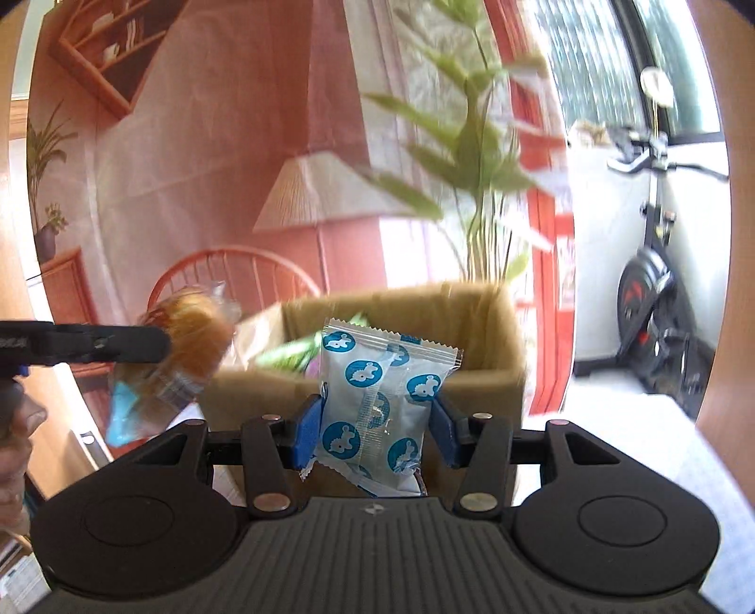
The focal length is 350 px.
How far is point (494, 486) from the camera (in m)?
0.06
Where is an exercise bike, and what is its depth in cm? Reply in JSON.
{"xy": [661, 346], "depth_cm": 67.1}
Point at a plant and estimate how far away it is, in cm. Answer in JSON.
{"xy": [473, 158], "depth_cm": 56.0}
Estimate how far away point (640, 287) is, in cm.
106.4
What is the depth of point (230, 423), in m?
0.29
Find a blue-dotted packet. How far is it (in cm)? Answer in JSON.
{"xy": [381, 378], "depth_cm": 12.7}
